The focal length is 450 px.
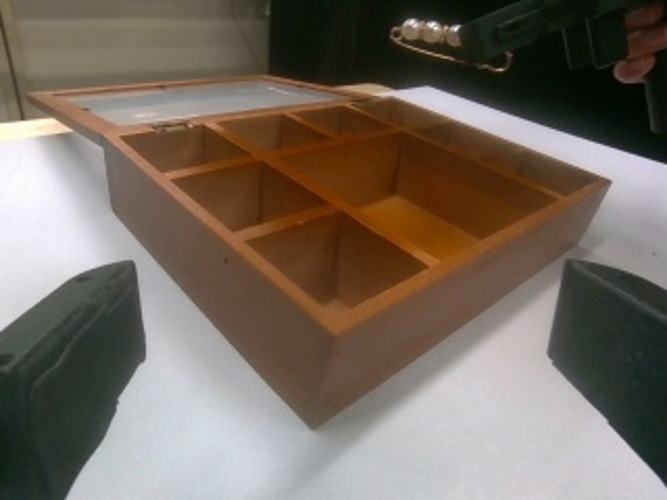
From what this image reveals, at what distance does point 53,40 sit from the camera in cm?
120.7

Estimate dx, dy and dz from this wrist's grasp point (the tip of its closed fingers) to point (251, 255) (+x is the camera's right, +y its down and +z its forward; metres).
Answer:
(-0.033, -0.006, 0.056)

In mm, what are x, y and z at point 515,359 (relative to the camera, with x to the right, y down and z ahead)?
(87, 53, 224)

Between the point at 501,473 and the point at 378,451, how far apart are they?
0.151ft

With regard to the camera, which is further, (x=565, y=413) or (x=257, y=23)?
(x=257, y=23)

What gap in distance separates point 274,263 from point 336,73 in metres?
1.305

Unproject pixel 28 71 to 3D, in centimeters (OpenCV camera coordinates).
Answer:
(-85.6, -50.0, 120.1)

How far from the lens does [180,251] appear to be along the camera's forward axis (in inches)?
8.37

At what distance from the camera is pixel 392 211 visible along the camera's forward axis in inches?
13.05

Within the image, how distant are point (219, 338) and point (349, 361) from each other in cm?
6.9

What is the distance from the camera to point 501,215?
0.997 ft

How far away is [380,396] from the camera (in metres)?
0.191

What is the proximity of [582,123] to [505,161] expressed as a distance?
0.688 m

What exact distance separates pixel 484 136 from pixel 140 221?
0.255 meters

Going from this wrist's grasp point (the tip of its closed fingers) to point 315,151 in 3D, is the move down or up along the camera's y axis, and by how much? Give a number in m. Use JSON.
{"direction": "up", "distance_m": 0.068}

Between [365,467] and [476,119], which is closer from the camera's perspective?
[365,467]

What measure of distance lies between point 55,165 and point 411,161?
25.6cm

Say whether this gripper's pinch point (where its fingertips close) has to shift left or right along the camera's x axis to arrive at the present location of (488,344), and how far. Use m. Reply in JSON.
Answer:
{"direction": "right", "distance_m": 0.075}

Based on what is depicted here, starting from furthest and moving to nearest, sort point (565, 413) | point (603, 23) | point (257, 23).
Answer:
point (257, 23) > point (603, 23) > point (565, 413)

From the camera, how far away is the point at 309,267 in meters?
0.221

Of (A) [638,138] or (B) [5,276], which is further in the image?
(A) [638,138]

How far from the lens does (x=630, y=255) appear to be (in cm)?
33.7

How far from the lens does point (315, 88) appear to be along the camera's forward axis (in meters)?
0.466

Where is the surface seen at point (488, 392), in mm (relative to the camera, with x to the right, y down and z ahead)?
(68, 63, 203)

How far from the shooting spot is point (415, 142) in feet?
1.074

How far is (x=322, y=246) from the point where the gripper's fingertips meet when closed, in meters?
0.106

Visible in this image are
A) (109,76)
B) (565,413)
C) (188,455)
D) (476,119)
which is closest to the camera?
(188,455)
